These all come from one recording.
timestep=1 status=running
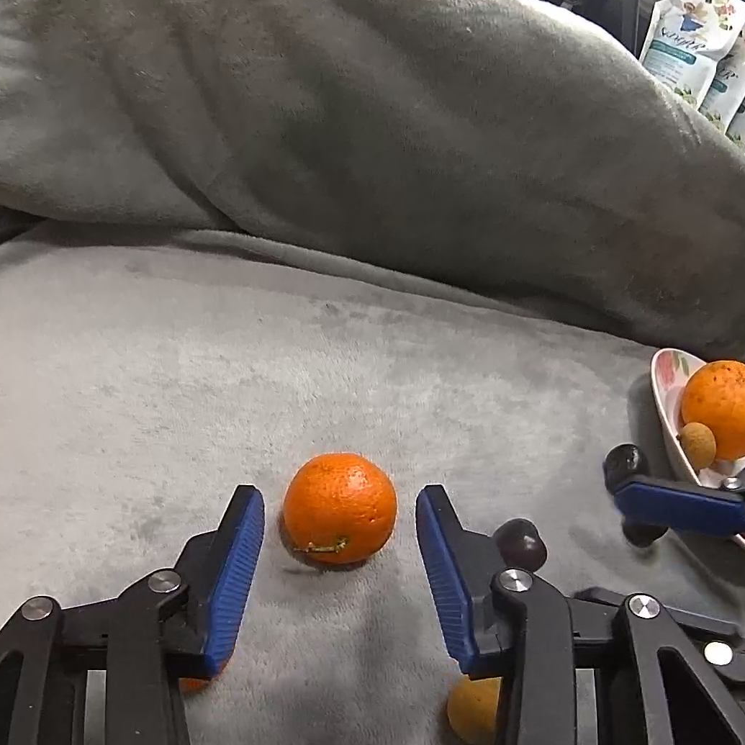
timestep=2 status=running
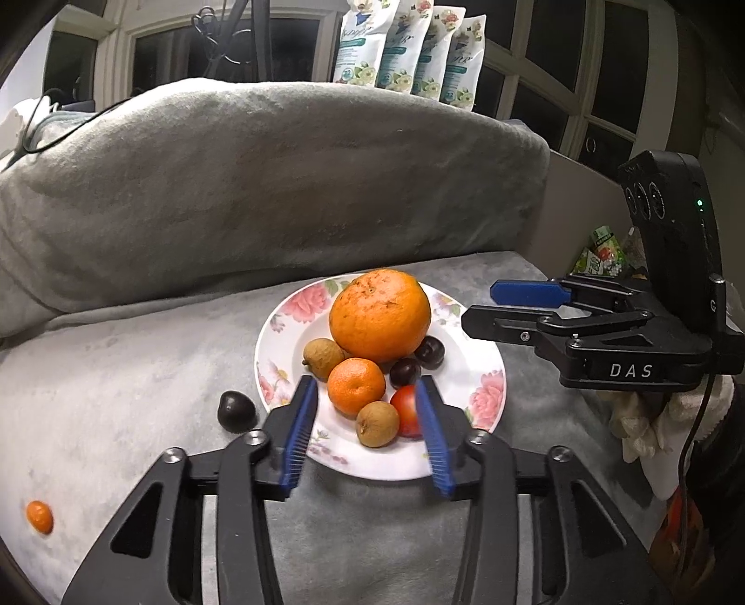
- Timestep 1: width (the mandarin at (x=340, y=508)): 36 millimeters
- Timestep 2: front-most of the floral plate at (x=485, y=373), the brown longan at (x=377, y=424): the brown longan
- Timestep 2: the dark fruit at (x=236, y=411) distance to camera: 159 millimeters
